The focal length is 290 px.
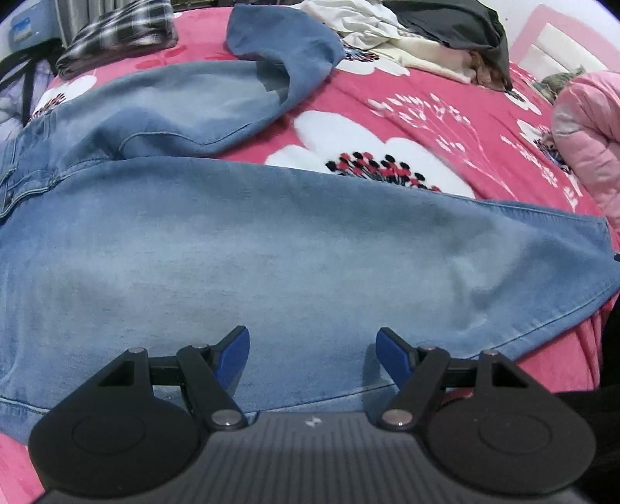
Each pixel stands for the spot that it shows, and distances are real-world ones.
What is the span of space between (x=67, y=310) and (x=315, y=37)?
42.2 centimetres

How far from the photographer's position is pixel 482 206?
0.216 meters

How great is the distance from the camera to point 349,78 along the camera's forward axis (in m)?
0.358

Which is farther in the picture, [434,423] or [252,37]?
[252,37]

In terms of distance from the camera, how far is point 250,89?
281 millimetres

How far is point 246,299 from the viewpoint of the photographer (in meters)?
0.155

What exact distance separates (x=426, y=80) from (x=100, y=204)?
1.777ft

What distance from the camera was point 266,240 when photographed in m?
0.175

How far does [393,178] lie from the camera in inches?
9.90

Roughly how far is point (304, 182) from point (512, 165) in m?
0.331

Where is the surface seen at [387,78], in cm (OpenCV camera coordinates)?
(12.1, -30.5, 39.0)

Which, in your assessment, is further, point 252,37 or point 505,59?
point 505,59

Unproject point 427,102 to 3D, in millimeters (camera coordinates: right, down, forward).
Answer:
(175, -249, 367)

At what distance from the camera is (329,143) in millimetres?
260

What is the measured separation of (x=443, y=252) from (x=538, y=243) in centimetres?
11.4

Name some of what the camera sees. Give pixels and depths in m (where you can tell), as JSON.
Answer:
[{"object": "pink flowered blanket", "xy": [445, 128], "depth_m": 0.329}, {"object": "plaid garment", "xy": [116, 35]}]

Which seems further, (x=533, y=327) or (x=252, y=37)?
(x=252, y=37)

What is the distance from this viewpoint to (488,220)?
0.678 ft
